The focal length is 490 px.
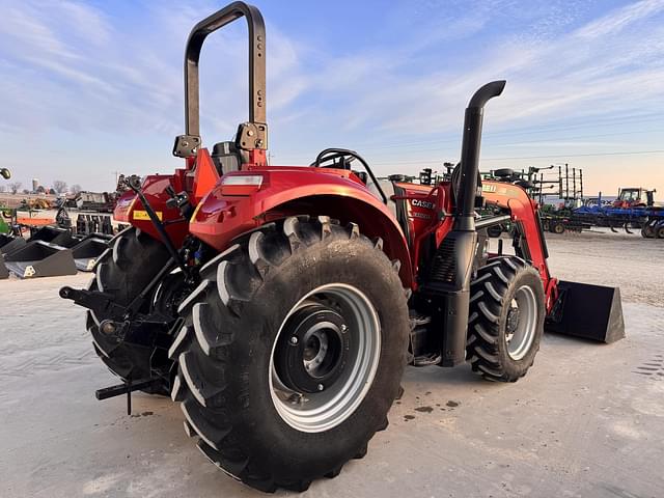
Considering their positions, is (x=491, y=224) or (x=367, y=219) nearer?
(x=367, y=219)

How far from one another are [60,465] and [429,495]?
1.92m

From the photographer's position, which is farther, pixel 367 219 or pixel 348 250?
pixel 367 219

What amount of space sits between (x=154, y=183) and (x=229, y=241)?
1.22 meters

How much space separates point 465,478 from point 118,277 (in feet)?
7.87

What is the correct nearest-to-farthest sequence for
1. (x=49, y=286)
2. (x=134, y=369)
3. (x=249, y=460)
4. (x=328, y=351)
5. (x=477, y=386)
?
(x=249, y=460), (x=328, y=351), (x=134, y=369), (x=477, y=386), (x=49, y=286)

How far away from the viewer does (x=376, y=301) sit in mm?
2541

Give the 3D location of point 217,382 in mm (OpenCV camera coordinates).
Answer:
(-469, 546, 1985)

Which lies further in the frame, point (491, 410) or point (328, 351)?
point (491, 410)

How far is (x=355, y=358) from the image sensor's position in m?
2.64

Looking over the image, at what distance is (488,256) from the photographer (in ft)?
15.4

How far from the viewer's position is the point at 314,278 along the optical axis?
2.26 metres

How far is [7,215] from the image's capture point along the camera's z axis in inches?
612

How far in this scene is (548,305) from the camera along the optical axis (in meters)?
5.09

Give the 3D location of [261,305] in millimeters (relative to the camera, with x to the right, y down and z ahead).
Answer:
(-296, 239, 2053)

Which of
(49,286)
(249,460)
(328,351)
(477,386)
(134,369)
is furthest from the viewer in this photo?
(49,286)

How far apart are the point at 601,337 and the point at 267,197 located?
4257mm

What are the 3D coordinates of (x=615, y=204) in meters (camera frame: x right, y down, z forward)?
(15.77, -2.45, 26.97)

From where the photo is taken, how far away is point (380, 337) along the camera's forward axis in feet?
8.52

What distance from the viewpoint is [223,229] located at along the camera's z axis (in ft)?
7.13

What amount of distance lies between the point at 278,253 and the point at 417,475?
1386mm

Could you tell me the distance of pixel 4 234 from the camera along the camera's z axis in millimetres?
11430

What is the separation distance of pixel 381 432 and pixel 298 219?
59.3 inches
